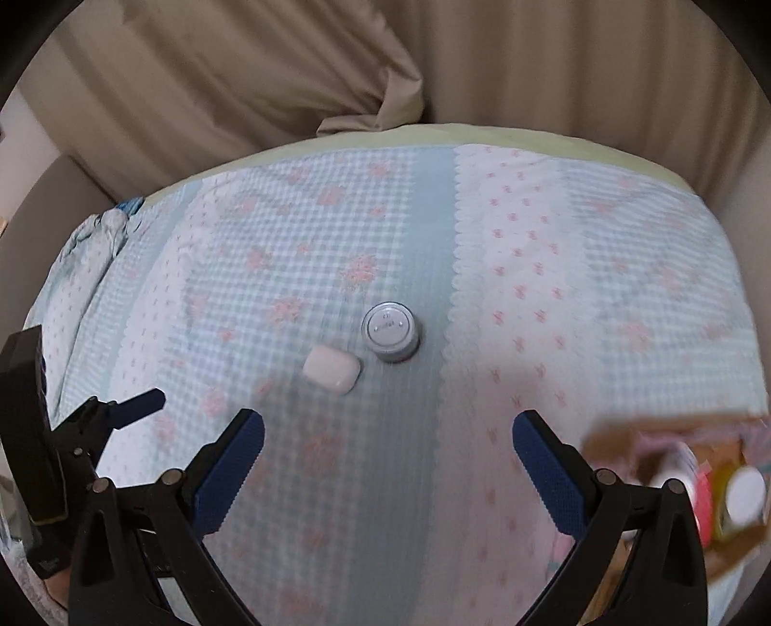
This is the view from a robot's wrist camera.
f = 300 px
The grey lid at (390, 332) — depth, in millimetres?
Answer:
Close to 275 mm.
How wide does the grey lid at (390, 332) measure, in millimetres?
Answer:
Best guess: 52 mm.
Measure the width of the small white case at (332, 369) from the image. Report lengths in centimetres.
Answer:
I'd estimate 4.3 cm.
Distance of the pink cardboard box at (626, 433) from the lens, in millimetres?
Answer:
I'd say 207 mm.
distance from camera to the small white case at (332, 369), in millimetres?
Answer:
It's roughly 299 mm from the lens.
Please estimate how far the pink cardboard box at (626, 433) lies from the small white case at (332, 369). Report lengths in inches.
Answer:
I'd say 12.4 in.
